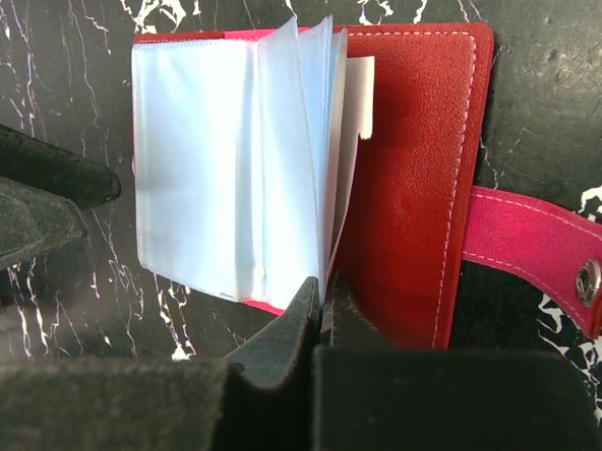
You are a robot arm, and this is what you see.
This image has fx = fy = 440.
At what distance from the camera does the surface at <67, 123> appear? A rough figure will do.
About 26 centimeters from the camera.
Can you tell how far the surface at <393, 146> is from the camera? A rough figure will do.
13 centimeters or so.
Estimate depth: the surface at <268, 212>. A rough figure will do.
About 16 centimeters.
Range to the surface at <113, 134>? A rough figure will do.
The surface at <113, 134> sits about 23 centimeters away.
Could you estimate how far the surface at <576, 130> is from the camera? A rough figure will do.
Somewhere near 10 centimeters.
I need to know if the surface at <489, 258> is closer than 20 centimeters to the camera.
yes
